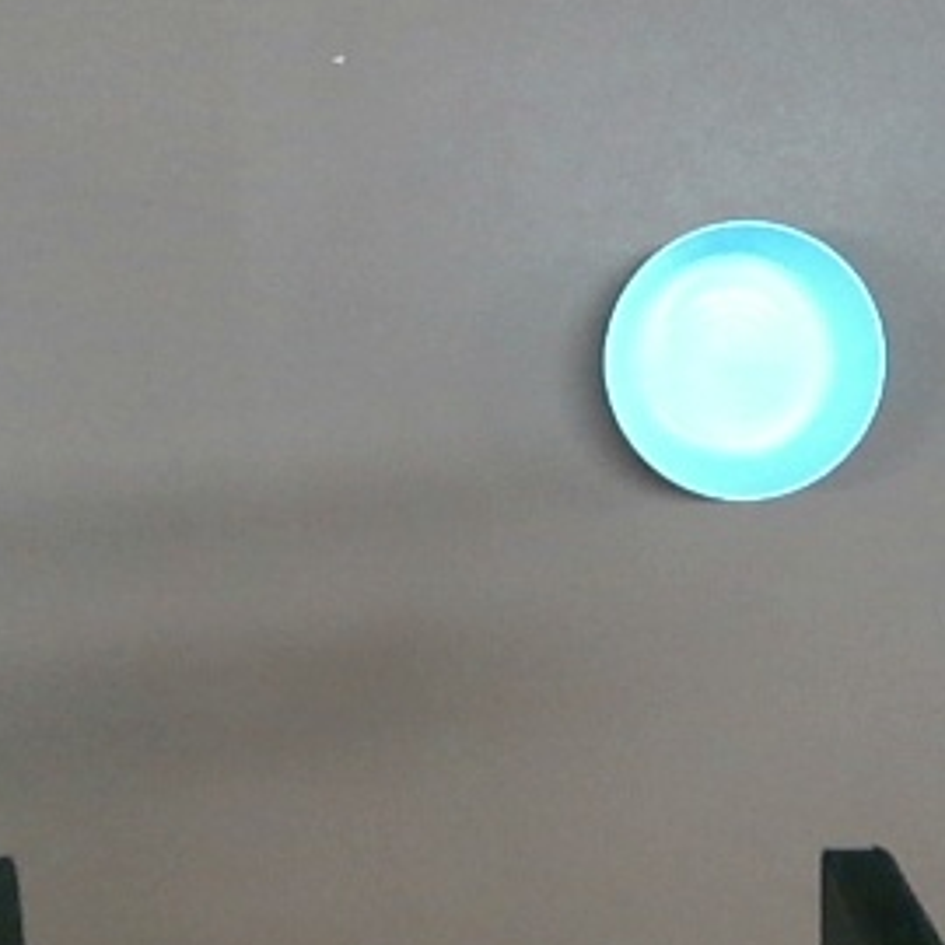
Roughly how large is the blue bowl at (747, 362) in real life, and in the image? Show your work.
Real size ≈ 12.7 cm
Opposite edges: (644, 461), (846, 259)
Apparent size = √((846 − 644)² + (461 − 259)²) = 286 px
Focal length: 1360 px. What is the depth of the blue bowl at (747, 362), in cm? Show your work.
Distance from the camera = focal length × real size / apparent size = 1360 × 12.7 / 286 = 60.4 cm
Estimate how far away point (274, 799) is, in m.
0.65
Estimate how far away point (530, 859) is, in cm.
64.7
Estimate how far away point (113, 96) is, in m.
0.63
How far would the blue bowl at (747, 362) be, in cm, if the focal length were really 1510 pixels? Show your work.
Distance from the camera = focal length × real size / apparent size = 1510 × 12.7 / 286 = 67.1 cm
